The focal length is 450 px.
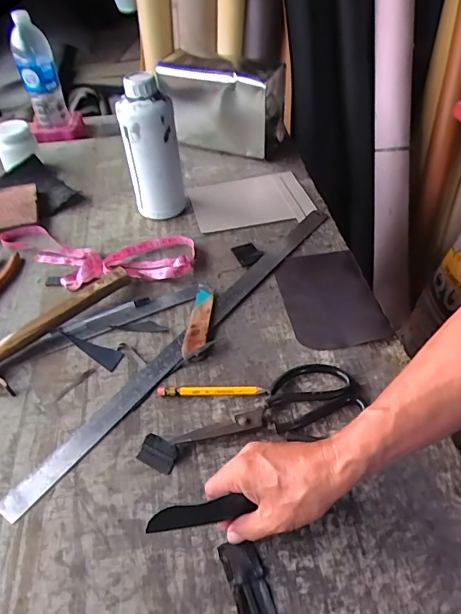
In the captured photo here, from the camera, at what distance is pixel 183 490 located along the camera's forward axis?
440 mm

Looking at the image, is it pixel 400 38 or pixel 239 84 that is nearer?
pixel 239 84

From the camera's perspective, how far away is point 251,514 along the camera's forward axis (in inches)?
14.93

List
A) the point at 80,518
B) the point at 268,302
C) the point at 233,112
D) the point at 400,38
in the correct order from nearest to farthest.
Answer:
the point at 80,518 → the point at 268,302 → the point at 233,112 → the point at 400,38

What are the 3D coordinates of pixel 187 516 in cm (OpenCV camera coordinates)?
(-3.7, 17.8, 37.7)

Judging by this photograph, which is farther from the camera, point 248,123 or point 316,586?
point 248,123

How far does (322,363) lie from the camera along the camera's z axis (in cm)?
55.0

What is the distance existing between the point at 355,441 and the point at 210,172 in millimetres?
707

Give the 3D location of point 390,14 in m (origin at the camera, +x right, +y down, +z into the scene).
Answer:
(0.503, -0.918, 1.458)

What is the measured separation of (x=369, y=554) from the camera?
389 mm

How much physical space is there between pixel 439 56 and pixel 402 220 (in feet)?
1.795

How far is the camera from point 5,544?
41.1 cm

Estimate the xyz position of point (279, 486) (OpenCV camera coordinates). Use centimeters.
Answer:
(3.9, 14.3, 35.3)

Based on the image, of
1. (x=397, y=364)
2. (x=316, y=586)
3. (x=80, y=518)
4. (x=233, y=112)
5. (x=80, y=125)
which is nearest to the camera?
(x=316, y=586)

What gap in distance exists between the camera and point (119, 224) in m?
0.811

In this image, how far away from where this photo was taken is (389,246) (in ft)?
5.826

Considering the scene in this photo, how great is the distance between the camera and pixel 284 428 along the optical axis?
1.569 ft

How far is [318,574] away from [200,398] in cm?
21.6

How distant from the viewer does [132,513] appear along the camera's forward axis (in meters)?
0.425

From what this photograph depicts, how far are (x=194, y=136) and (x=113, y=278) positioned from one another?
0.521m

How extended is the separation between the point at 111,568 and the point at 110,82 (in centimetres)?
197.7

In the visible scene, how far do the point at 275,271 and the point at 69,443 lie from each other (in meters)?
0.364

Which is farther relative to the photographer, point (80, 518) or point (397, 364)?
point (397, 364)
